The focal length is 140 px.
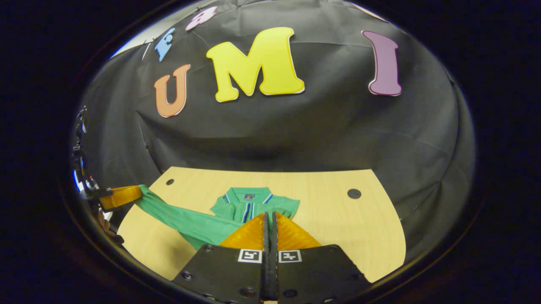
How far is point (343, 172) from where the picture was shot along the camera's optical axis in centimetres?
49.9

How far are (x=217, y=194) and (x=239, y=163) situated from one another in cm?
22.4

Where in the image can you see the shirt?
(249, 202)

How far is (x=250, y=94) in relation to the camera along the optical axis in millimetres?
423

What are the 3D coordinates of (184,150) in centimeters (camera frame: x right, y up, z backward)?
(-52.5, 3.1, -69.2)

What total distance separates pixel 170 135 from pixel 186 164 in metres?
0.250

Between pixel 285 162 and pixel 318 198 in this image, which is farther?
pixel 285 162

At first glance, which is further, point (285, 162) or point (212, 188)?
point (285, 162)

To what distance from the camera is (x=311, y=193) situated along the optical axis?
432 mm

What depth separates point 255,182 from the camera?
1.724ft

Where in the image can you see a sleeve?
[181,219]

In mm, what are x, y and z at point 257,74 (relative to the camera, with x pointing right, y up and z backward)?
(-47, 304, -371)

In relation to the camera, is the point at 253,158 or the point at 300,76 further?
the point at 253,158

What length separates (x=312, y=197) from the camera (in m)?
0.412

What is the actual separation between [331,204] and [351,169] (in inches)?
9.27

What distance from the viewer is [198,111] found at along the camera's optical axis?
1.652 ft

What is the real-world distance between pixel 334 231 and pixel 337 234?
0.012m

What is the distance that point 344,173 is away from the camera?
495 millimetres

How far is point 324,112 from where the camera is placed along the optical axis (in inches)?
15.73
